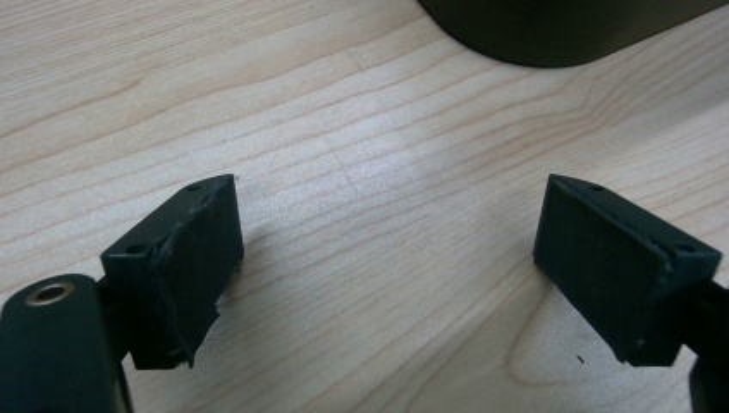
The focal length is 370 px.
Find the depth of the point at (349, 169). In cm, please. 11.1 cm.
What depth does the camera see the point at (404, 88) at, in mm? 124 mm.
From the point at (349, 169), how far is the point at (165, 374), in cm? 7.0 cm.
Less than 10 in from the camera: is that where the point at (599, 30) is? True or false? True.
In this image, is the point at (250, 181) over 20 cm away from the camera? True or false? False.
